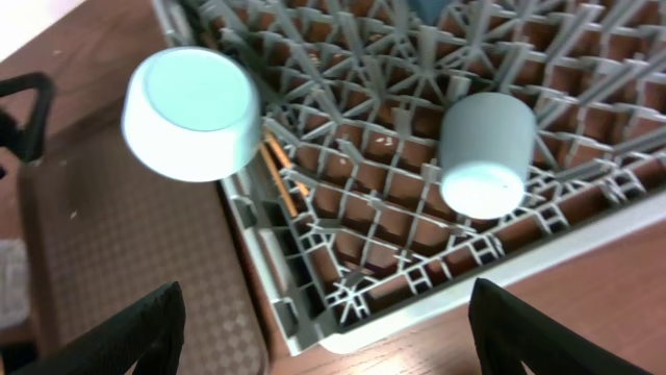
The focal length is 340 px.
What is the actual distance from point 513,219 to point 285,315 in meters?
0.223

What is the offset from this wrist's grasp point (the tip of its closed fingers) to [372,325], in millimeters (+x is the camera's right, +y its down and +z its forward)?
(40, 98, 226)

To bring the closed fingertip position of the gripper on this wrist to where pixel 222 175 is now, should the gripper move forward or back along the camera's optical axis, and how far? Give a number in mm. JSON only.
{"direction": "forward", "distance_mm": 197}

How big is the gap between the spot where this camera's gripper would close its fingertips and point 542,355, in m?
0.051

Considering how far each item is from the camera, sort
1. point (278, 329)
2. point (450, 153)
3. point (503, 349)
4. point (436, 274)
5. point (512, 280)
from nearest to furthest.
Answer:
1. point (503, 349)
2. point (450, 153)
3. point (512, 280)
4. point (436, 274)
5. point (278, 329)

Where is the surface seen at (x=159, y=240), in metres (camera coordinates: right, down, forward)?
(-0.215, 0.068, 0.424)

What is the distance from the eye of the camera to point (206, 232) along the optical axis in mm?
409

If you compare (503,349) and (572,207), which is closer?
(503,349)

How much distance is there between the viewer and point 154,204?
0.433 m

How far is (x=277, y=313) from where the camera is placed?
0.273 m

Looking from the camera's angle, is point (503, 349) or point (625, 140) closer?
point (503, 349)

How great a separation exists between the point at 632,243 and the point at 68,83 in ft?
2.378

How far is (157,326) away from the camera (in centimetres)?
8.4

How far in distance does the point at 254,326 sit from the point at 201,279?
3.41 inches

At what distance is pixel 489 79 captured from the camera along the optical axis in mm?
337

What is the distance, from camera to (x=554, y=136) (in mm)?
314

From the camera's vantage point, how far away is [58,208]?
0.473 m

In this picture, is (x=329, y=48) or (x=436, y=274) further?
(x=329, y=48)

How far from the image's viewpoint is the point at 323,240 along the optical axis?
36.3 cm

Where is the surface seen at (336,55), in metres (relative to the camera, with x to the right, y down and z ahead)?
(0.008, -0.149, 0.386)

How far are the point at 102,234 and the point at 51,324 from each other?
0.454ft

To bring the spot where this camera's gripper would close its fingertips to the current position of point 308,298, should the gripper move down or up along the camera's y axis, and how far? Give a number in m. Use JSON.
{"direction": "down", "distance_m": 0.075}

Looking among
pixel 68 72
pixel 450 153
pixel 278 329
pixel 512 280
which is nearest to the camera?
pixel 450 153

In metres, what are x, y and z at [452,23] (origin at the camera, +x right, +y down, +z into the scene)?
(0.128, -0.170, 0.351)

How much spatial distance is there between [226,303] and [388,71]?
31.8 cm

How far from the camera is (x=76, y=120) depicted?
486mm

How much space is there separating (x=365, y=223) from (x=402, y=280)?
68 millimetres
